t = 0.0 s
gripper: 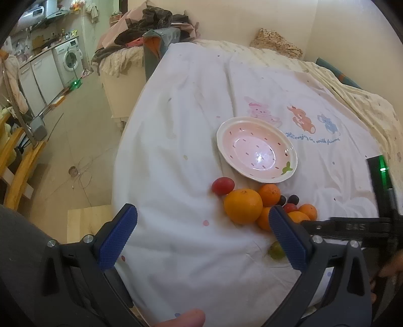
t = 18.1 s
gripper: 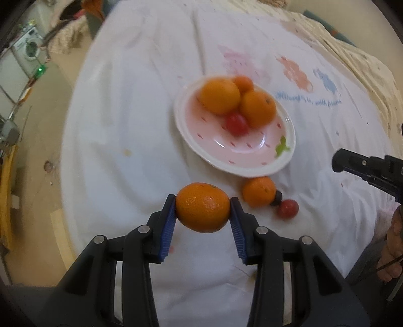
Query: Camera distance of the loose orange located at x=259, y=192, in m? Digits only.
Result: 0.175
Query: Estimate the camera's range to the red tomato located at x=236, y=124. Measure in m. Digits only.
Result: 0.215
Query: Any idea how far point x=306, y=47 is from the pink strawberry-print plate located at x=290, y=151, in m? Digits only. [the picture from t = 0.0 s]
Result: 1.950
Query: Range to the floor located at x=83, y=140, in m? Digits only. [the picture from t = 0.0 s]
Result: 0.947
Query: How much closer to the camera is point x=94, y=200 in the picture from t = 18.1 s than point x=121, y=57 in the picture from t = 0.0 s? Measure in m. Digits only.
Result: 0.423
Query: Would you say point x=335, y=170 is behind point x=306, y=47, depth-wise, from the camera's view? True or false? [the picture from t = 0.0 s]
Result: false
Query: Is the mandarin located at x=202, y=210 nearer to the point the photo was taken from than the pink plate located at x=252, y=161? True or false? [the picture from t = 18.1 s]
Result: true
